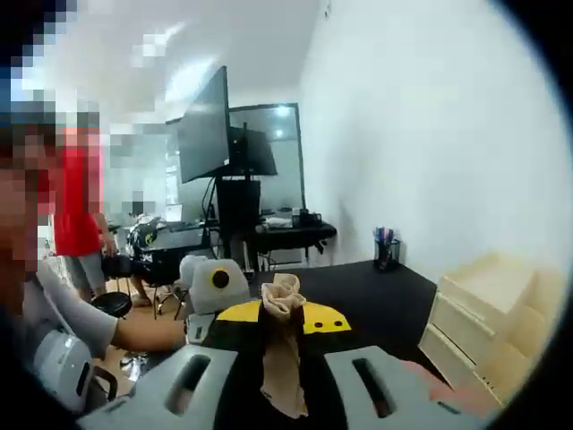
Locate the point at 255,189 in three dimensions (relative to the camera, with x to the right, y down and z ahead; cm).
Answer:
(-18.3, -16.1, 118.1)

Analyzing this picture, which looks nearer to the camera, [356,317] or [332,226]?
[356,317]

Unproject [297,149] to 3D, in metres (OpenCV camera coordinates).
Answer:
(0.171, -0.869, 2.401)

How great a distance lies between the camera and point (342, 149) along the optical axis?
3.499 feet

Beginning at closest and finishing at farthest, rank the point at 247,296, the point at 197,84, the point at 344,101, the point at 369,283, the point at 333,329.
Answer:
the point at 333,329
the point at 247,296
the point at 369,283
the point at 344,101
the point at 197,84

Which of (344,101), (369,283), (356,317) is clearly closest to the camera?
(356,317)

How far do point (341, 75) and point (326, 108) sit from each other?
0.379m

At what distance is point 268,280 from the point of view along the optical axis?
558mm

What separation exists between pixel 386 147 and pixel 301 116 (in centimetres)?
191.3

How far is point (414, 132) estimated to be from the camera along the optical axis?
17.21 inches

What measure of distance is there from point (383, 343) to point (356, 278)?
0.953 ft

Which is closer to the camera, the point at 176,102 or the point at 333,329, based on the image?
the point at 333,329

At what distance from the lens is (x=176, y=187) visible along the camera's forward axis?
2314 mm

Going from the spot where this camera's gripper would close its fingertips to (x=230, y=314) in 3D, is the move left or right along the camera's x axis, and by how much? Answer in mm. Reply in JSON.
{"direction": "left", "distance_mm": 39}

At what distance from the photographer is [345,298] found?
0.424m

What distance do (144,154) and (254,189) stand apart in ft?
7.560

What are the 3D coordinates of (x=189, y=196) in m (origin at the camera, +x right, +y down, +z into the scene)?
(-1.296, -0.249, 2.347)

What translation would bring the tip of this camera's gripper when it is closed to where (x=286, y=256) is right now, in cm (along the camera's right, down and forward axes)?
(1.8, 50.0, 236.1)

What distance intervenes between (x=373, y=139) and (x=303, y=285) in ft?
2.102

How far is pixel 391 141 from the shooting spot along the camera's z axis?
573 millimetres

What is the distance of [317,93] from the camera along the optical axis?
139.1 cm

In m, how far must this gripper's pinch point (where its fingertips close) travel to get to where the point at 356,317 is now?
0.302

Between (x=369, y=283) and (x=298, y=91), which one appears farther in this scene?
(x=298, y=91)

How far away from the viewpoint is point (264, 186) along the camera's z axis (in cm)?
248.0

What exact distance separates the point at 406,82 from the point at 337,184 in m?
0.851

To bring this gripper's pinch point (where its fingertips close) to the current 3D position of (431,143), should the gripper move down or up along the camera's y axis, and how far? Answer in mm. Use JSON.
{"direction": "up", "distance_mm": 252}

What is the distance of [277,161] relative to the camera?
95.86 inches
